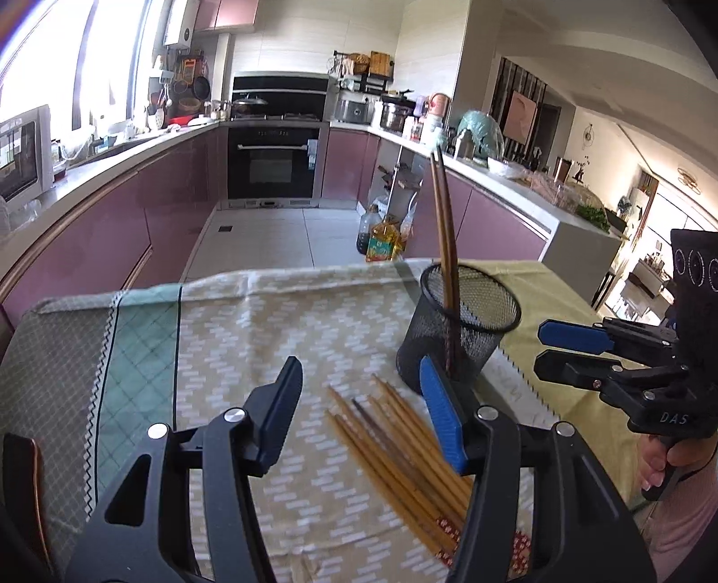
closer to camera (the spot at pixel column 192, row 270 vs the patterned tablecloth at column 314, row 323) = patterned tablecloth at column 314, row 323
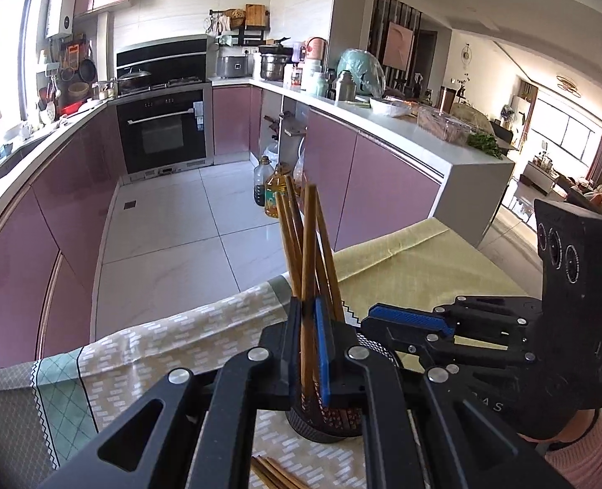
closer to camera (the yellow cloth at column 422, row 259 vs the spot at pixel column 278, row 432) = spot at pixel column 278, row 432
